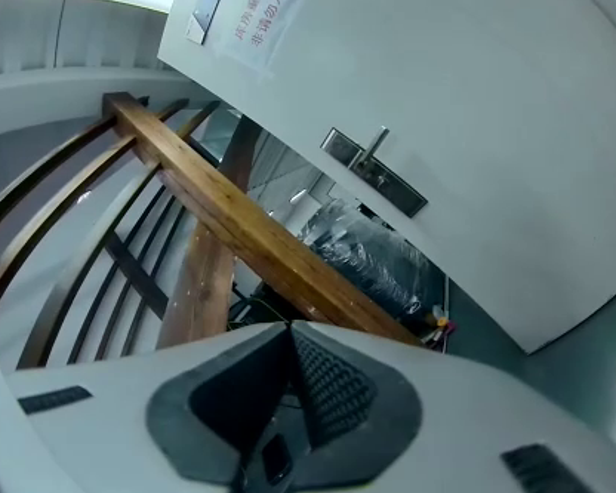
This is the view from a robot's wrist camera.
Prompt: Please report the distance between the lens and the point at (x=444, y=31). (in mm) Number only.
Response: 349

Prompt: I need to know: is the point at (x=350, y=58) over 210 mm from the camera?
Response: Yes.

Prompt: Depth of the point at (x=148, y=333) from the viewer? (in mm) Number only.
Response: 1616

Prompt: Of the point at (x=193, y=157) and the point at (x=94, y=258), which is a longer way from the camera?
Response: point at (x=193, y=157)

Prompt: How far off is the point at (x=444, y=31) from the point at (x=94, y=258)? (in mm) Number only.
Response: 1096

